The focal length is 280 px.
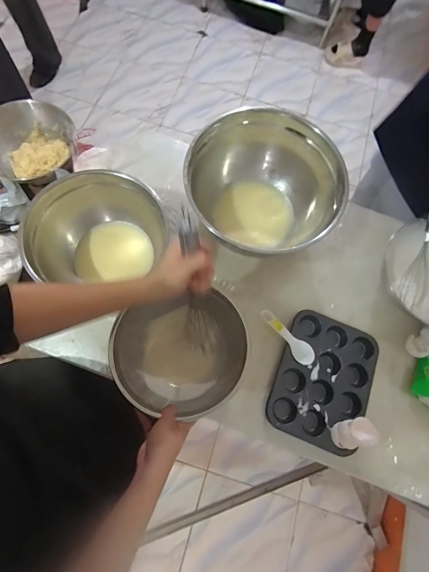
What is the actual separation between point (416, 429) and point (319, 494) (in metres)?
0.753

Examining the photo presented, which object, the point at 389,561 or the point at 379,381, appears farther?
the point at 389,561

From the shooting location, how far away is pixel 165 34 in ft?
5.881

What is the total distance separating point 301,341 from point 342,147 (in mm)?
1554

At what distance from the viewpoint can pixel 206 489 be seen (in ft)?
3.726

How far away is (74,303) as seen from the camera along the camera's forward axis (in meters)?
0.351

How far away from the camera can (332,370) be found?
582 millimetres

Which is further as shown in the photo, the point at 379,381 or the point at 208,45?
the point at 208,45

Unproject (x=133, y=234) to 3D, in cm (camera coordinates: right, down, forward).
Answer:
(-18.6, -11.7, 63.8)

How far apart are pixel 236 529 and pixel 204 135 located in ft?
4.366

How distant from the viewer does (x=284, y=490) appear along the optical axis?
1095 millimetres

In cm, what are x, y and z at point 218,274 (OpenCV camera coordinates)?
(0.9, -2.6, 63.7)

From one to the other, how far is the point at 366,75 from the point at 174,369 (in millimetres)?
2263

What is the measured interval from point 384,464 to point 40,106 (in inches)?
45.76

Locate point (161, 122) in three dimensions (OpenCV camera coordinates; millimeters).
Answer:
(-309, -950, 1624)

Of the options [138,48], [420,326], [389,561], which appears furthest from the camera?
[138,48]

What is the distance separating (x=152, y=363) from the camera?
1.838ft

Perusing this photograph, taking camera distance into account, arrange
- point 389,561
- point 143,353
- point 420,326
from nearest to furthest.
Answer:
point 143,353, point 420,326, point 389,561

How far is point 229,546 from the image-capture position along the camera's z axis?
1063 mm

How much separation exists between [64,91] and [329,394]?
2007 mm

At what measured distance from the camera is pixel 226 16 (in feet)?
6.197

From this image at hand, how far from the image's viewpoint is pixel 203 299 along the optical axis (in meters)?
0.582

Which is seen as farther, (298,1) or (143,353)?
(298,1)
